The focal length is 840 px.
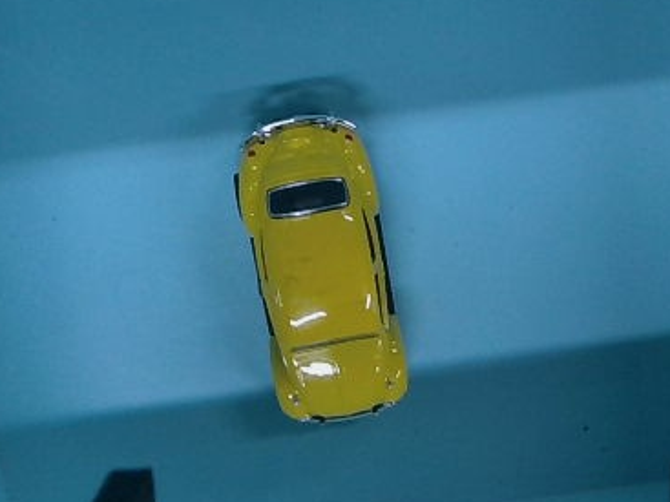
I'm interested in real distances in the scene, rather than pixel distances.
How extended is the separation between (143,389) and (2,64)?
0.417 feet

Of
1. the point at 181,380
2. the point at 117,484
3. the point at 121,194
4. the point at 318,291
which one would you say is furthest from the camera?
the point at 181,380

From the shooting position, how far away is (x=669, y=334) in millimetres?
321

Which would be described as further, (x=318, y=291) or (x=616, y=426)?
(x=616, y=426)

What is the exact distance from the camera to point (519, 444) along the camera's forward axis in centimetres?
33.1

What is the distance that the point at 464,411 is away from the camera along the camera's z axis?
0.327 meters

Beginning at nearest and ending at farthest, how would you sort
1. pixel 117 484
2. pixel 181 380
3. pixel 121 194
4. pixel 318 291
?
pixel 117 484
pixel 318 291
pixel 121 194
pixel 181 380

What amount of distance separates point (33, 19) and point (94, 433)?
0.153 meters

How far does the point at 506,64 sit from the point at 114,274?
0.158 m

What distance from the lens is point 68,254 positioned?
30.5cm

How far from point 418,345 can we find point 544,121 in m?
0.095

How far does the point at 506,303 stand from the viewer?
31.5 cm

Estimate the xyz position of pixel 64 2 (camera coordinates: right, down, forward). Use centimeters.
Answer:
(-9.0, -8.3, 27.7)

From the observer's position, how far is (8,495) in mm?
333

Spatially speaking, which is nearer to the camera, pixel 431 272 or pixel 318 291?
pixel 318 291

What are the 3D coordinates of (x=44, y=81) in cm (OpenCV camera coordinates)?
(-9.9, -5.8, 28.5)

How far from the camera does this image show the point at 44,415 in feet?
1.061

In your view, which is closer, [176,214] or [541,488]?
[176,214]

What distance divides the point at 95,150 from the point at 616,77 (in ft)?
0.603

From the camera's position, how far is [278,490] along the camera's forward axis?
1.098ft

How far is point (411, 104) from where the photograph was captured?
291 millimetres

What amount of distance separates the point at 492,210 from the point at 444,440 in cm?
9.2

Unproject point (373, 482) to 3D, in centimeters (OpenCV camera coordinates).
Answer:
(1.5, 8.9, 33.5)
